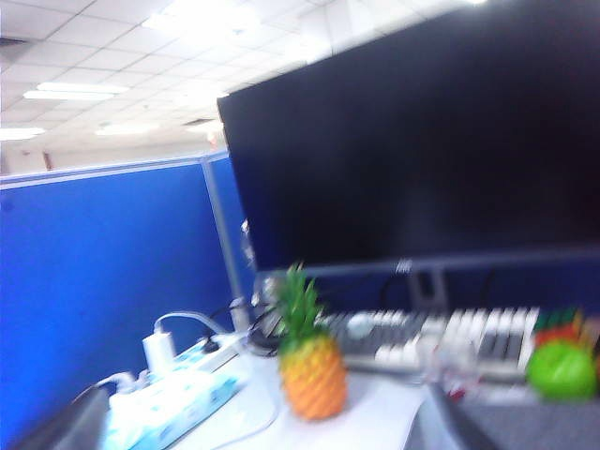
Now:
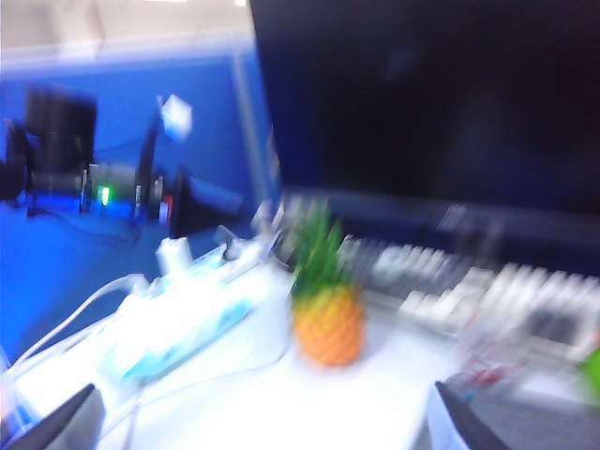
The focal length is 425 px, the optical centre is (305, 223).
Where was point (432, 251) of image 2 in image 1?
[394, 311]
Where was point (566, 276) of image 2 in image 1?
[502, 310]
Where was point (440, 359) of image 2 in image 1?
[412, 397]
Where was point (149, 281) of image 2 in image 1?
[135, 378]
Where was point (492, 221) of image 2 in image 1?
[433, 268]
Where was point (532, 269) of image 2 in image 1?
[475, 310]
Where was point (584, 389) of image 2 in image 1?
[535, 392]
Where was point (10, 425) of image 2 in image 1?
out of view
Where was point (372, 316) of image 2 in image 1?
[351, 374]
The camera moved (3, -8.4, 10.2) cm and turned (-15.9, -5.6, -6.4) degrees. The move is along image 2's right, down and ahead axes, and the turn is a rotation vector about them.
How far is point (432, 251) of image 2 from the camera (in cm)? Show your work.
Same point in image 1: (394, 311)
Lens distortion: small
With the camera's turn undone = (394, 311) rotated by (15.9, 5.6, 6.4) degrees = (432, 204)
Parallax in y = 204 - 251 = -47 px
Pixels from centre = 204 - 223 = -19 px
Depth = (focal length × move down - pixels from centre × move ahead) / parallax = (425 × (-8.4) - (-19) × 10.2) / (-47) = (-3570 - (-193.8)) / (-47) = -3376.2 / (-47) = 71.8 cm
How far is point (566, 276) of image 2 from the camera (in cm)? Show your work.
Same point in image 1: (502, 310)
Lens distortion: small
With the camera's turn undone = (502, 310) rotated by (15.9, 5.6, 6.4) degrees = (544, 217)
Parallax in y = 217 - 276 = -59 px
Pixels from centre = 217 - 223 = -6 px
Depth = (focal length × move down - pixels from centre × move ahead) / parallax = (425 × (-8.4) - (-6) × 10.2) / (-59) = (-3570 - (-61.2)) / (-59) = -3508.8 / (-59) = 59.5 cm
